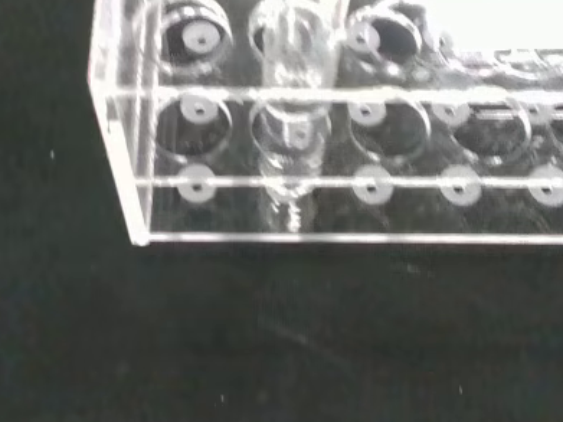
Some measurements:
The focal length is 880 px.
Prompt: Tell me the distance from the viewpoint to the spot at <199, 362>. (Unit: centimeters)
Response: 22.1 cm

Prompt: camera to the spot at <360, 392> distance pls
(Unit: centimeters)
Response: 21.9 cm

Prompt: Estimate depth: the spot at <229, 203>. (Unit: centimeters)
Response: 23.9 cm

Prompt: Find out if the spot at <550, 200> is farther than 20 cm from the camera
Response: yes

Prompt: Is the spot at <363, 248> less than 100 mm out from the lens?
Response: no

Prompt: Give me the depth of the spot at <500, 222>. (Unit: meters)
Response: 0.241 m

